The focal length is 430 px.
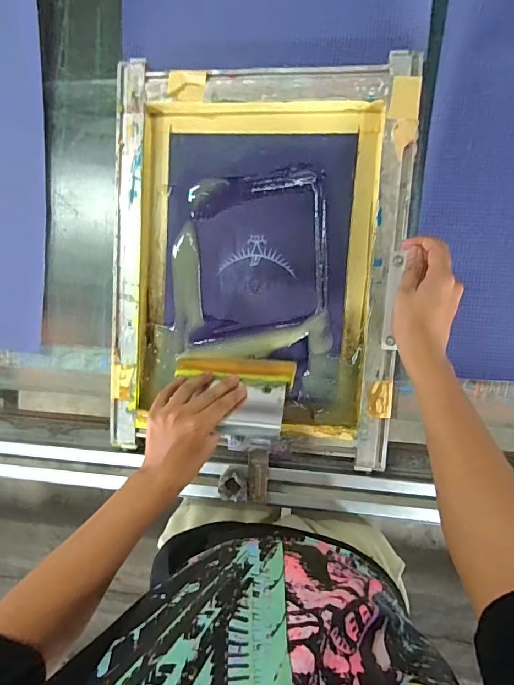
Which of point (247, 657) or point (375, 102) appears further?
point (375, 102)

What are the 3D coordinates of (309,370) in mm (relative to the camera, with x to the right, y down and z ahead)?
(70, 41, 581)

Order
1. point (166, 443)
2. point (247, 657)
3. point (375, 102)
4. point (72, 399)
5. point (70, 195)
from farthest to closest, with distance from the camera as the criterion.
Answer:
point (72, 399) → point (70, 195) → point (375, 102) → point (166, 443) → point (247, 657)

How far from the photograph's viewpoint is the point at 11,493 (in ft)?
5.03

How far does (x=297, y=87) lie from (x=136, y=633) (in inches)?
23.79

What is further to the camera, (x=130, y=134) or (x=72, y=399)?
(x=72, y=399)

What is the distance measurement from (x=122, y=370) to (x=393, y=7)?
1.877 feet

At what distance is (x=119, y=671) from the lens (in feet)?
0.84

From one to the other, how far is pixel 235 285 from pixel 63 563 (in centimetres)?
38.8

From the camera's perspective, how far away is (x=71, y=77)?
616mm

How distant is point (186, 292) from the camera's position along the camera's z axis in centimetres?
59.7

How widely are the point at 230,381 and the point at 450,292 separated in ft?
0.89

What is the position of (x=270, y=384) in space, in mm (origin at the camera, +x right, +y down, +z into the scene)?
(16, 56, 544)

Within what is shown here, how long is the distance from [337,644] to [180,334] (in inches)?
16.39

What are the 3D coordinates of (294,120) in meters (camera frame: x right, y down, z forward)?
(0.045, -0.273, 0.568)

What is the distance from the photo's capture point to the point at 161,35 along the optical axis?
612mm

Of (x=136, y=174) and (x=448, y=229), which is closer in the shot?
(x=136, y=174)

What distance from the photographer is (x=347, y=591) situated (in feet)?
1.12

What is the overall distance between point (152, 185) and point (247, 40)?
23.3cm

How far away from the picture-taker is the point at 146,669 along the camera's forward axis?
0.25 meters

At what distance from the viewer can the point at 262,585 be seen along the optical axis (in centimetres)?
34.8

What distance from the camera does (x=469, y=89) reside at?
1.939 feet

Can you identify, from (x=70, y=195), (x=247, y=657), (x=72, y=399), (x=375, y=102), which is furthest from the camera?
(x=72, y=399)
